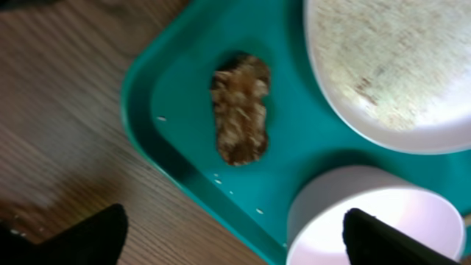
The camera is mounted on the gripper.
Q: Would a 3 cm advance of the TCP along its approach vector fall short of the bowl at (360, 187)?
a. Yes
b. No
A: a
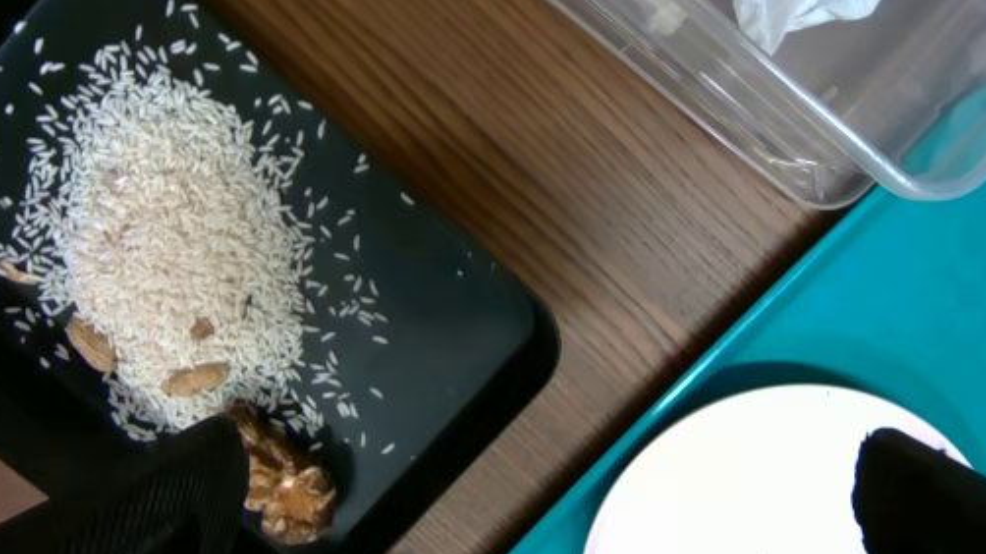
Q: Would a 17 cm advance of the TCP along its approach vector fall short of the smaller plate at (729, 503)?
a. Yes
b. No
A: b
